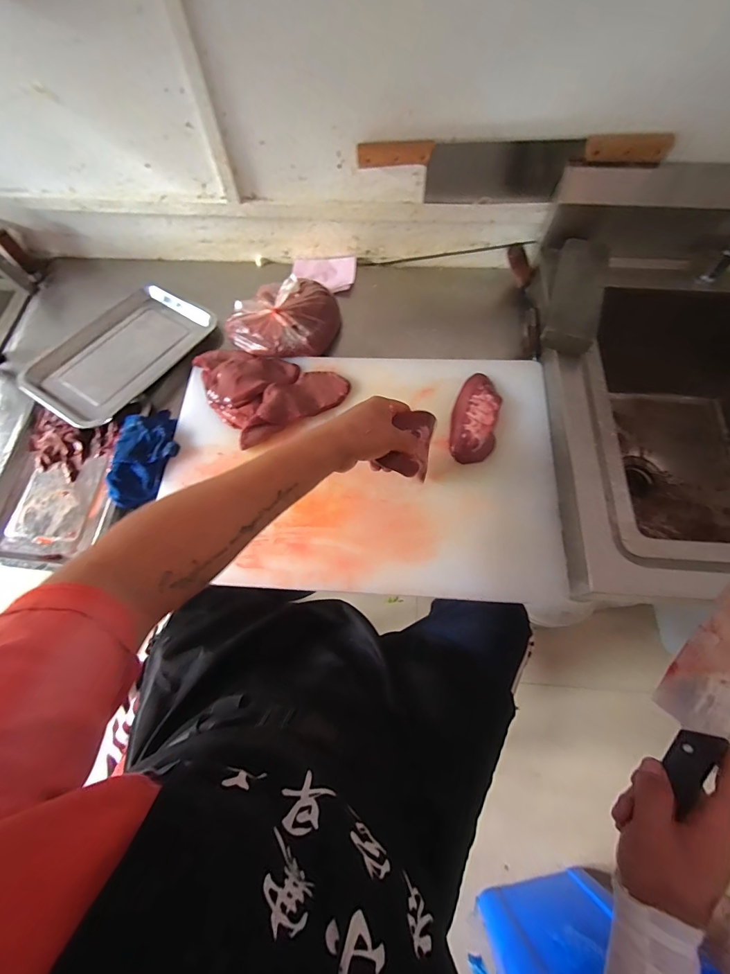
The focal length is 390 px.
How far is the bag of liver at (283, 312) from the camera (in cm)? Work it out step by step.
Endpoints: (224, 324), (341, 323)
Physical size ≈ 20.5 cm
Size in the image = √((341 − 224)² + (324 − 323)²) = 117 px
Distance from the camera = focal length × physical size ÷ size in the image = 390 × 20.5 ÷ 117 = 68.3 cm
